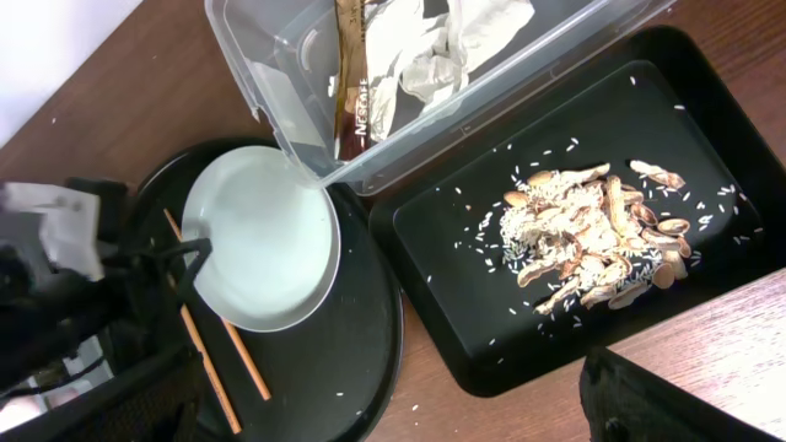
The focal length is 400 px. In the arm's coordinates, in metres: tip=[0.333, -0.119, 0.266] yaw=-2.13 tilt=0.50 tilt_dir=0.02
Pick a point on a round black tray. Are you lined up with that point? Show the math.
Round black tray: at (328, 361)
Where the gripper would land: (478, 254)
Offset right in the image ~ -0.146 m
Offset up in the image ~ -0.113 m
Image right, in the arm's axes = (cos(yaw), sin(yaw)) = (cos(-2.13), sin(-2.13)) = (-0.531, -0.848)
Image up, in the arm's axes = (-sin(yaw), cos(yaw)) = (0.848, -0.531)
Move = offset right * image right + offset up * image up = -0.146 * (-0.531, -0.848) + (-0.113) * (0.848, -0.531) = (-0.018, 0.184) m
Goal = tip + move = (0.333, -0.119) + (-0.018, 0.184) = (0.315, 0.065) m
Length of the move = sqrt((-0.018)**2 + 0.184**2) = 0.185 m
Lined up (within 0.02 m)? 0.185 >= 0.02, so no
